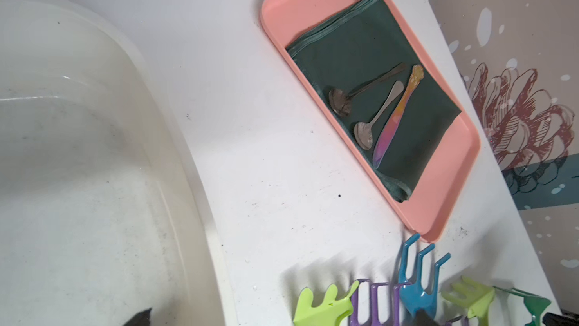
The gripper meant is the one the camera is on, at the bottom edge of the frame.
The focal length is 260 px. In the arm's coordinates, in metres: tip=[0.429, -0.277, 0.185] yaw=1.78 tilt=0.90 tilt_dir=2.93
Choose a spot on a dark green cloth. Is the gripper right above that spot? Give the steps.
Dark green cloth: at (354, 46)
Going straight down, the gripper lands at: (221, 299)
Error right in the picture ≈ 0.194 m
Error up in the picture ≈ 0.310 m
Picture right, in the arm's axes = (cos(yaw), sin(yaw)) = (cos(1.78), sin(1.78)) = (-0.208, 0.978)
Picture up, in the arm's axes = (-sin(yaw), cos(yaw)) = (-0.978, -0.208)
Move = error right × picture right + error up × picture up = 0.194 × (-0.208, 0.978) + 0.310 × (-0.978, -0.208) = (-0.344, 0.125) m
Target = tip + move = (0.429, -0.277) + (-0.344, 0.125) = (0.085, -0.152) m
Distance to move = √((-0.344)² + 0.125²) = 0.366 m
Lined up (within 0.02 m)? 0.366 ≥ 0.02, so no
